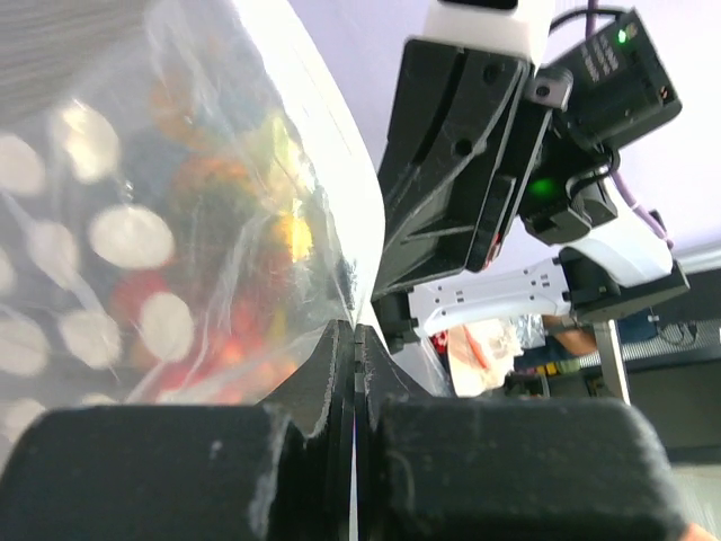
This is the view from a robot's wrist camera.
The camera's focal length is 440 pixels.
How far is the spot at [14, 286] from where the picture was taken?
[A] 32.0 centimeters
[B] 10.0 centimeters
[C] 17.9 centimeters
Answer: [A]
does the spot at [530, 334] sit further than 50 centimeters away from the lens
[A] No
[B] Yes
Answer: [B]
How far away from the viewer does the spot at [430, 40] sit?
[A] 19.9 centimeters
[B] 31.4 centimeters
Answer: [A]
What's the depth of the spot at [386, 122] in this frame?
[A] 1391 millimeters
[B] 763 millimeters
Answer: [B]
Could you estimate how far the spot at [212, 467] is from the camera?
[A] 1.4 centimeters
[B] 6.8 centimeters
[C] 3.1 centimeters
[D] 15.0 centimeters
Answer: [C]
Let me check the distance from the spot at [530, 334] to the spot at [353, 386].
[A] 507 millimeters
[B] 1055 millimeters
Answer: [B]
